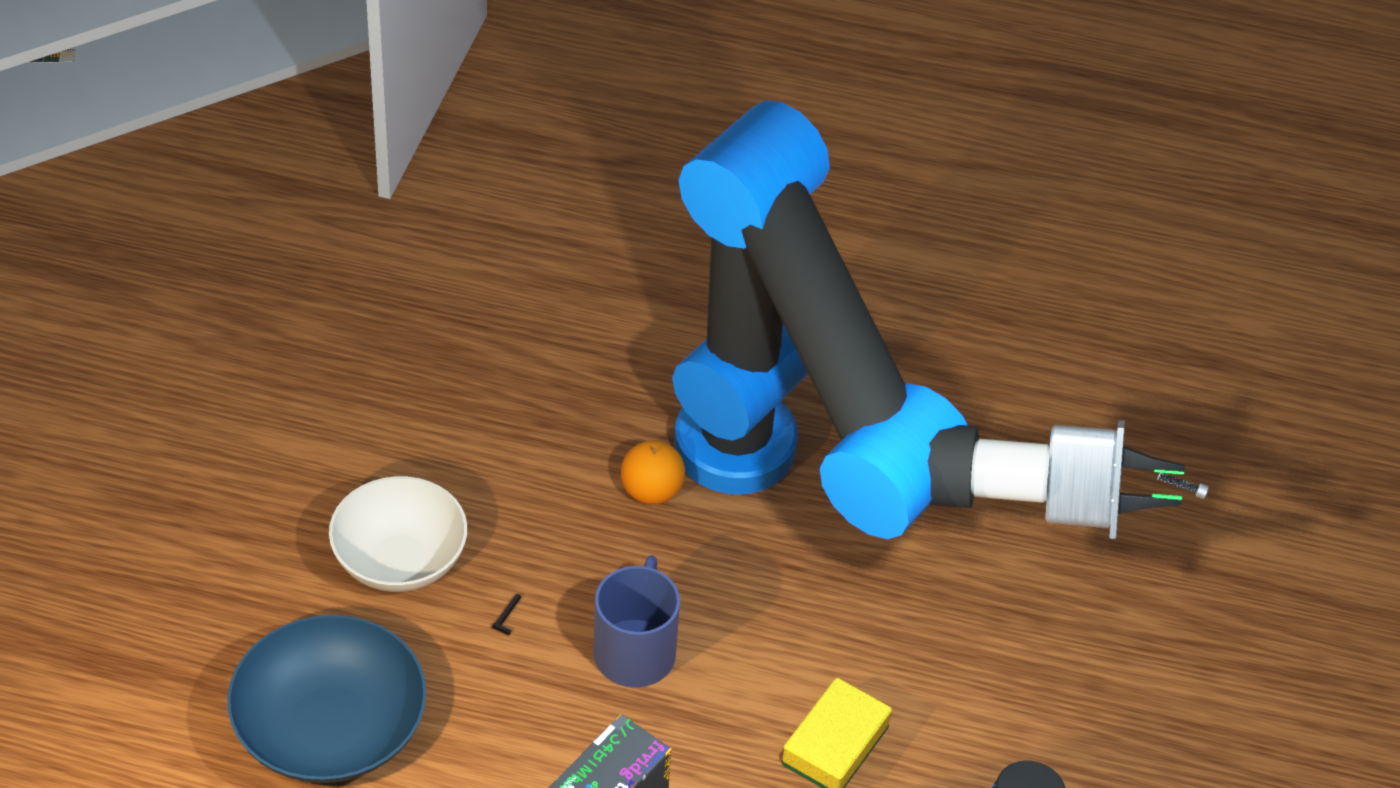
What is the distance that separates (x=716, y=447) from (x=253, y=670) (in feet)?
1.75

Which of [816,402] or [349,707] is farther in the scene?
[816,402]

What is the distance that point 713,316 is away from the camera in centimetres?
255.6

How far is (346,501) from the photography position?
102.64 inches

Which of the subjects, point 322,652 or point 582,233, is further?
point 582,233

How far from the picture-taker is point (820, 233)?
2393 millimetres

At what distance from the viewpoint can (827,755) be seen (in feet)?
8.05

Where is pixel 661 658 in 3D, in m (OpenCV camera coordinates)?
(-0.037, 0.257, 2.510)

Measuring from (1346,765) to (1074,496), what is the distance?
1.447 feet

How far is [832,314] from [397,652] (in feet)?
1.79

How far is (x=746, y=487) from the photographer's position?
2.69 meters

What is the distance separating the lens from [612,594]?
253.4 centimetres

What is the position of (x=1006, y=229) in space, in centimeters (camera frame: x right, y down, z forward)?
(35.2, -18.9, 297.2)

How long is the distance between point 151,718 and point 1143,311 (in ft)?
3.86

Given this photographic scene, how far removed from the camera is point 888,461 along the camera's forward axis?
229.8cm

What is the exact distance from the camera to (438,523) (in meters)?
2.63

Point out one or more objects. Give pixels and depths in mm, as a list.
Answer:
- mug (636, 625): 2576 mm
- bolt (1199, 490): 2305 mm
